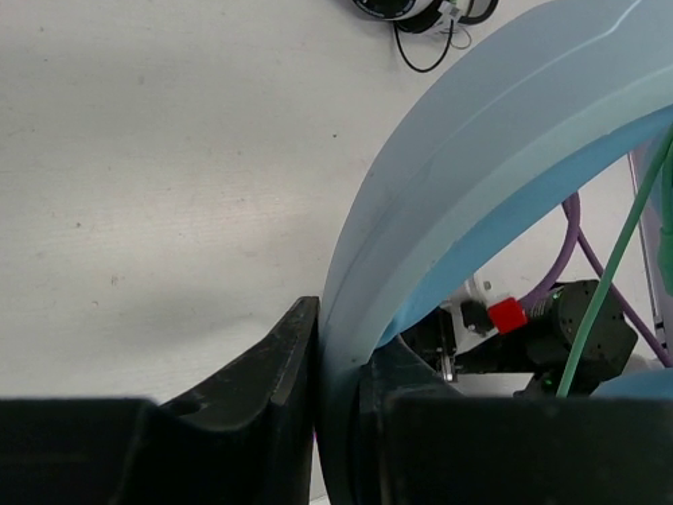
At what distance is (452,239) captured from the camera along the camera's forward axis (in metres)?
0.089

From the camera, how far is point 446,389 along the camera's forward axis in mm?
81

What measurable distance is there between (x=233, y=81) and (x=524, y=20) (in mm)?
365

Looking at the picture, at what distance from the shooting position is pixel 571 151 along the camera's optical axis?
84 millimetres

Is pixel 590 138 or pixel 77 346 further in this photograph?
pixel 77 346

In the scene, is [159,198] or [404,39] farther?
[404,39]

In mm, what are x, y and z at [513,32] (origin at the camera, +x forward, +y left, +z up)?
(105, -36, 45)

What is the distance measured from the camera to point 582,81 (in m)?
0.085

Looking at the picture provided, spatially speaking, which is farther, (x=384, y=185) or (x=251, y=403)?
(x=384, y=185)

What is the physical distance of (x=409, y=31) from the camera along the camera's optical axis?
0.504 metres

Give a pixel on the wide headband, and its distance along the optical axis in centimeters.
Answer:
[479,112], 9.3 centimeters

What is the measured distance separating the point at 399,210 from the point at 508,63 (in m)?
0.035

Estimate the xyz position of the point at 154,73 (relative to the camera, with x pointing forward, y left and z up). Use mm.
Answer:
(408, 139, 137)

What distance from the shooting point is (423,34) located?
520 millimetres

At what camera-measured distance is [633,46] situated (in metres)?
0.085

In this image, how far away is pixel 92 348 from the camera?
0.374 m

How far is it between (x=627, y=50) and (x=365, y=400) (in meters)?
0.072

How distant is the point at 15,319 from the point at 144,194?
4.70 inches
